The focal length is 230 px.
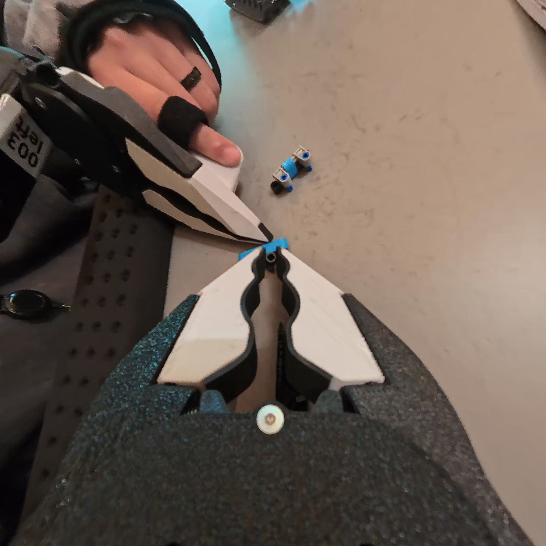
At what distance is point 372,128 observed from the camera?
0.548ft

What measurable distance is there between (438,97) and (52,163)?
407mm

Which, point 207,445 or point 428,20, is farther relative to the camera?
point 428,20

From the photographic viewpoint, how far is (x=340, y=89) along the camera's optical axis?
18.6 centimetres

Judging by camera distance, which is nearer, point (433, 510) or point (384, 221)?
point (433, 510)

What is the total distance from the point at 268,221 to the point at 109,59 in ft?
0.45

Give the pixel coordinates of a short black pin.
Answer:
(270,257)

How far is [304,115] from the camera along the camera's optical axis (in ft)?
0.63

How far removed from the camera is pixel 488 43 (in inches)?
5.93

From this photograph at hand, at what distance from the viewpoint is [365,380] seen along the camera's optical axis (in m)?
0.06

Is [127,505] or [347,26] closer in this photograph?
[127,505]

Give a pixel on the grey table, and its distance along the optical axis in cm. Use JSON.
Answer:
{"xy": [413, 206], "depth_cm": 14.3}

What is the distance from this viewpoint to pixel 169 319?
0.08 meters

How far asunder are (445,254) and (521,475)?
0.10 meters

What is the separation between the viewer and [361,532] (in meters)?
0.04

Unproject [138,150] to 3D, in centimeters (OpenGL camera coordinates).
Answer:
(-7.8, 7.0, -13.2)

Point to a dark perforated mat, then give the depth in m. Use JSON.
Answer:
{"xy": [112, 295], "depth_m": 0.194}

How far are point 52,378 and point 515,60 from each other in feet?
1.45

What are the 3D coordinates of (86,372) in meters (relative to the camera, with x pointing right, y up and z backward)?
(-0.149, -0.079, -0.182)

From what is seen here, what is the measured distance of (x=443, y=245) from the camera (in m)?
0.13
